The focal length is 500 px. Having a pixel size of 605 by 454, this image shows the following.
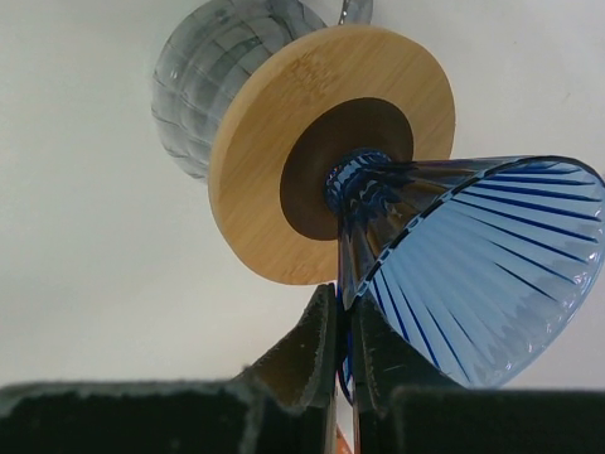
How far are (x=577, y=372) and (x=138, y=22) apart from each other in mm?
589

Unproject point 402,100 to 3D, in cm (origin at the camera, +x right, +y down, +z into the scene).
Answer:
(4.3, -5.4, 20.8)

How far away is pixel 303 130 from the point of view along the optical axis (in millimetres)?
191

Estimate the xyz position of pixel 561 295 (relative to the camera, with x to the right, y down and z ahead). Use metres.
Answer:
(0.088, 0.023, 0.159)

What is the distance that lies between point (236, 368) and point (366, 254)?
32.5 cm

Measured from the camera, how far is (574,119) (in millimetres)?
472

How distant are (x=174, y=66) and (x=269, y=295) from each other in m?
0.196

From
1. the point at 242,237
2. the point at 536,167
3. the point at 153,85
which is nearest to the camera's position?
the point at 536,167

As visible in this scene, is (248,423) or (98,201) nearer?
(248,423)

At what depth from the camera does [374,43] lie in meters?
0.186

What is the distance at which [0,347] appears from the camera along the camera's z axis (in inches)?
12.00

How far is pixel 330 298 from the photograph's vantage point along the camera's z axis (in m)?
0.125

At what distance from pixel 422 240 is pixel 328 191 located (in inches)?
1.80

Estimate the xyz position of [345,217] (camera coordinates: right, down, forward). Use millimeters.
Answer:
(15, -3, 170)

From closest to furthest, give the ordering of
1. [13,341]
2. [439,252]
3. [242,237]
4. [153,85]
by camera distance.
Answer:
1. [439,252]
2. [242,237]
3. [153,85]
4. [13,341]

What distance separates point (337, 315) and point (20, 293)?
9.69 inches

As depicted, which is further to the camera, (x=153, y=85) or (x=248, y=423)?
(x=153, y=85)

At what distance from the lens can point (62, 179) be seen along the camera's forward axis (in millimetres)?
270

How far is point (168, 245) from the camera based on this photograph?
0.323 metres

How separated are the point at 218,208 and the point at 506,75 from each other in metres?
0.305

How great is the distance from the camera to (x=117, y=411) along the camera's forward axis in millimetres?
33

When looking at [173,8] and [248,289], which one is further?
[248,289]

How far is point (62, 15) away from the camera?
0.758 ft
